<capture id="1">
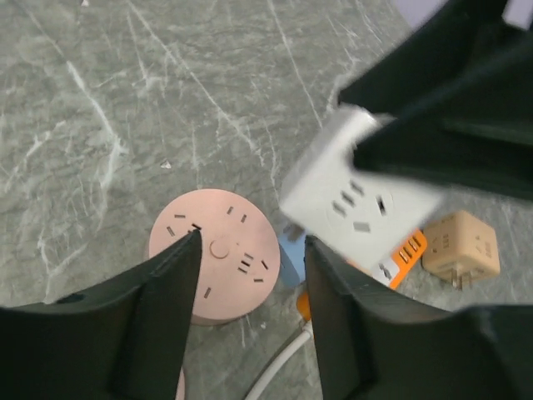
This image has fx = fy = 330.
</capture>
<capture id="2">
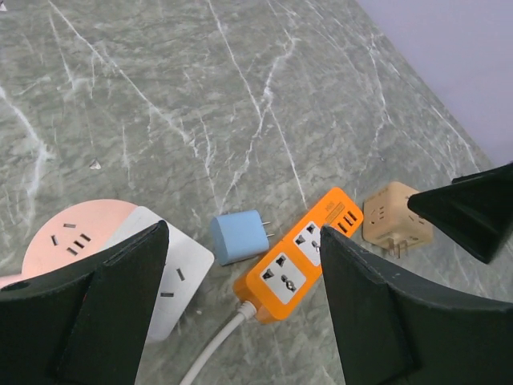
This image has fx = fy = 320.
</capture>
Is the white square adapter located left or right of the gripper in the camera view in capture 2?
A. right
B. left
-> B
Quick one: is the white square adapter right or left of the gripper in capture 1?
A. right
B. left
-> A
